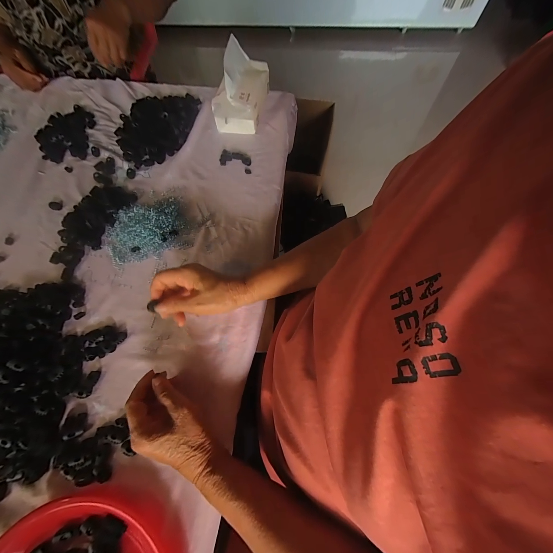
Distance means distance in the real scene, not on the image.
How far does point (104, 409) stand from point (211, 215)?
351 millimetres

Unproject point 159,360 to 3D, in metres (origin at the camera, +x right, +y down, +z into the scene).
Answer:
(-0.179, 0.129, 0.361)

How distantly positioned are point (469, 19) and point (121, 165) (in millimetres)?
2077

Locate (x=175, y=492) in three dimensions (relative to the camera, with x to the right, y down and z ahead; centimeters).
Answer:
(-13.0, 27.7, 30.3)

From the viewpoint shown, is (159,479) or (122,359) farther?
(122,359)

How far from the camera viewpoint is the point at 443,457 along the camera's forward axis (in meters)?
0.141

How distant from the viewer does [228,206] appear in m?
0.461

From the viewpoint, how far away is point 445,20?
4.471 feet

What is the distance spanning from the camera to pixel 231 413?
332 millimetres

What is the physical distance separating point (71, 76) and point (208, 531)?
1.023 m

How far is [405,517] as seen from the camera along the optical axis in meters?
0.165

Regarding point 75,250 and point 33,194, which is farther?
point 33,194

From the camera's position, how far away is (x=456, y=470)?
13.4 cm

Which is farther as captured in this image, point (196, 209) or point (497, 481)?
point (196, 209)

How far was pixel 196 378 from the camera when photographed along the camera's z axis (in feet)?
1.134

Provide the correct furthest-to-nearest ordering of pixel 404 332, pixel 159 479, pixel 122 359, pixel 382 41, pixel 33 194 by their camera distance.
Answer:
pixel 382 41
pixel 33 194
pixel 122 359
pixel 159 479
pixel 404 332

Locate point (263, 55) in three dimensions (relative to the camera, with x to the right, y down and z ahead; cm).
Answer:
(-8.6, -142.5, 152.2)

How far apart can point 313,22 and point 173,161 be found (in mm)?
1572

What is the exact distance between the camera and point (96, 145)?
52.4cm

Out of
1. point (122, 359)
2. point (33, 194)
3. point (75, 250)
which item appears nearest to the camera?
point (122, 359)

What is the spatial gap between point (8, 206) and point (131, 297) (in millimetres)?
351

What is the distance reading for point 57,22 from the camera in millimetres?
569

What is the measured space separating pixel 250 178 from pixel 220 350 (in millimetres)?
340
